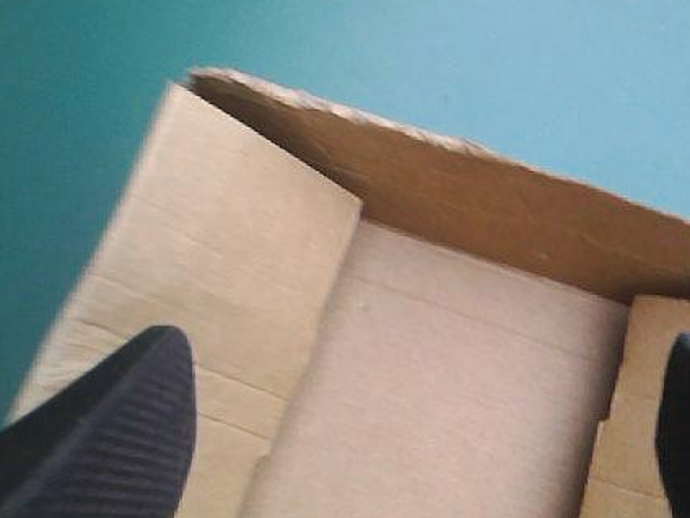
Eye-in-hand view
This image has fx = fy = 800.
Is the gap between the fingertips and the box near <397, 298> smaller than 10 cm?
=> no
